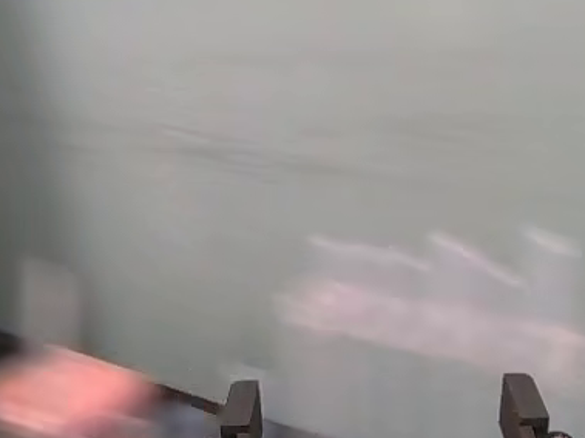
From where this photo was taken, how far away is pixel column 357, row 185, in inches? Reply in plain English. Depth: 29.1 inches.
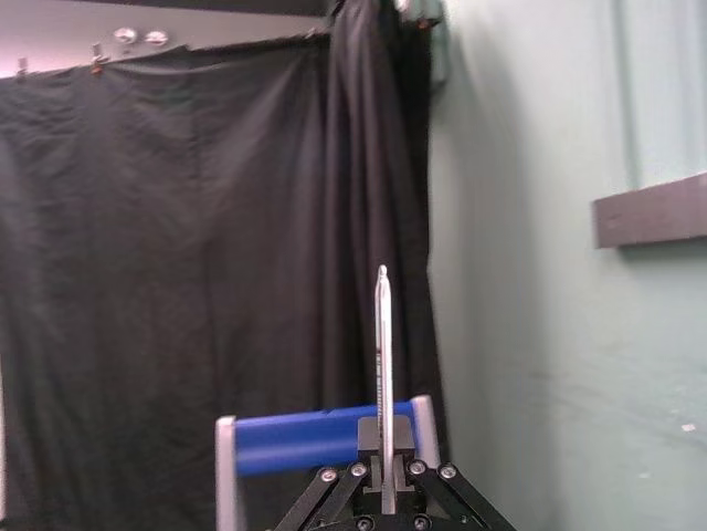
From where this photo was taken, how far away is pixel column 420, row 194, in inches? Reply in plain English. Depth: 44.7 inches.
